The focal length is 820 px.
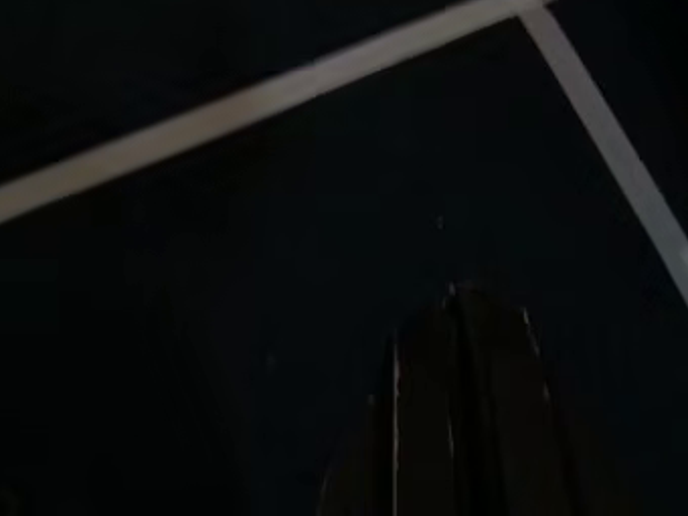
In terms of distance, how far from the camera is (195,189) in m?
0.482

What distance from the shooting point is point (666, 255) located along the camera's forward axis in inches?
18.54

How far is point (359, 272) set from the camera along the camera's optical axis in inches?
18.47

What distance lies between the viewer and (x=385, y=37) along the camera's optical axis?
501 millimetres

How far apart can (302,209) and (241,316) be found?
0.070m

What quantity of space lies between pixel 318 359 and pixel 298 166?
0.113 metres

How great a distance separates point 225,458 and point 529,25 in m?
0.315

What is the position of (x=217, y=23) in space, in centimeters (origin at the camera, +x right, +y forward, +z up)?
(-8.0, 50.5, 14.9)

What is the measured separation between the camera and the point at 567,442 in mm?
76

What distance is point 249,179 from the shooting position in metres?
0.482

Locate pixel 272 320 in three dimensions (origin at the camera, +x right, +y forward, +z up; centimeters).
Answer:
(-4.0, 46.5, -3.4)

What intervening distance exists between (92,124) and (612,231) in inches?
12.47

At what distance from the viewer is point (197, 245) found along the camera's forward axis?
1.555ft

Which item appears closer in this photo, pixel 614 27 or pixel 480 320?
pixel 480 320

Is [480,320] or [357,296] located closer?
[480,320]

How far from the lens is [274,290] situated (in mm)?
468

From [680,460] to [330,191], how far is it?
0.244 metres

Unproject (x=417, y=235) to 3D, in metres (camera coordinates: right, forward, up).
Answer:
(0.043, 0.473, 0.014)

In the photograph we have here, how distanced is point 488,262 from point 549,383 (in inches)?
15.38

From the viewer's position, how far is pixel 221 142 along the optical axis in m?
0.487

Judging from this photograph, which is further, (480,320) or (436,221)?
(436,221)
